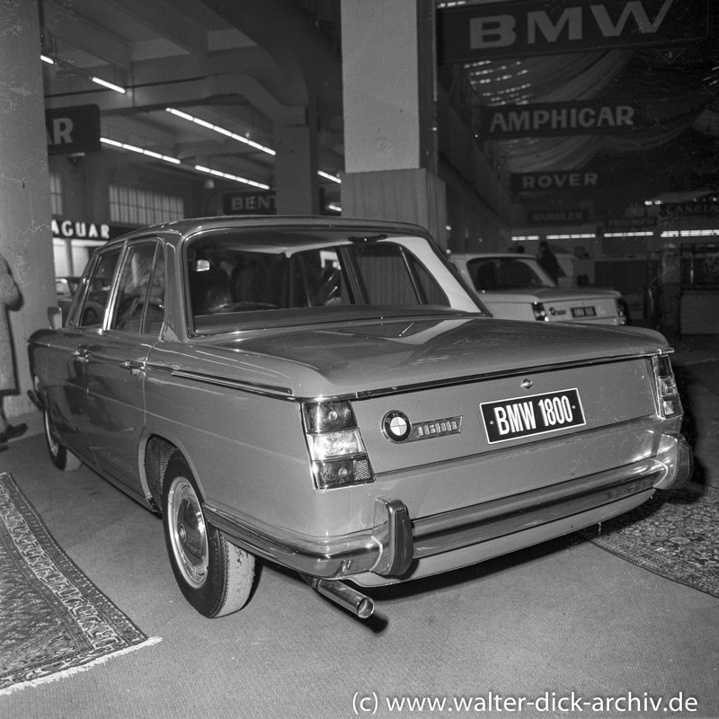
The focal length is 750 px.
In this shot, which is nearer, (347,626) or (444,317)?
(347,626)

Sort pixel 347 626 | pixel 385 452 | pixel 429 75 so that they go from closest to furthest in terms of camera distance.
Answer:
pixel 385 452 → pixel 347 626 → pixel 429 75

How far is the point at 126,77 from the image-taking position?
17.8 meters

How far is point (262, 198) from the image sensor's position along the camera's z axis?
2638 centimetres

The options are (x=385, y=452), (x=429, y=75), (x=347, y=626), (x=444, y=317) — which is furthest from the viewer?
(x=429, y=75)

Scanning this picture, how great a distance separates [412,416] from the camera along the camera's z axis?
2367 millimetres

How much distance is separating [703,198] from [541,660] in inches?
658

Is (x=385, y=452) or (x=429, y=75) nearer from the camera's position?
(x=385, y=452)

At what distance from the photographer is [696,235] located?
1653cm

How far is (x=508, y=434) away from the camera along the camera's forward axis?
2.54 metres

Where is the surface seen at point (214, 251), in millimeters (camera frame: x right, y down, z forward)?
(-815, -608, 4219)

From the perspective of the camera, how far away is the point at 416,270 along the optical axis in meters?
4.09

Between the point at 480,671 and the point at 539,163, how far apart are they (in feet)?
69.0

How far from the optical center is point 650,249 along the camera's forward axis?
62.8 feet

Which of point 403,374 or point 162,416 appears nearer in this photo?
point 403,374

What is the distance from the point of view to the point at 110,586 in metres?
3.38

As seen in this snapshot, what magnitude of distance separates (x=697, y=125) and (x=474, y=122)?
14.1 ft

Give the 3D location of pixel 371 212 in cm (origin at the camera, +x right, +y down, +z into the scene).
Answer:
(13, -153, 780)

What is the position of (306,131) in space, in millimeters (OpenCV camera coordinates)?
(-1272, -5514, 18172)

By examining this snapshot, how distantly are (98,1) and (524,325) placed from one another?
43.9 feet

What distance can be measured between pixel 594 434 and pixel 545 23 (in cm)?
735

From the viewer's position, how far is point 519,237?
37.4 metres

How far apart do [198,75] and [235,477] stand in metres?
16.4
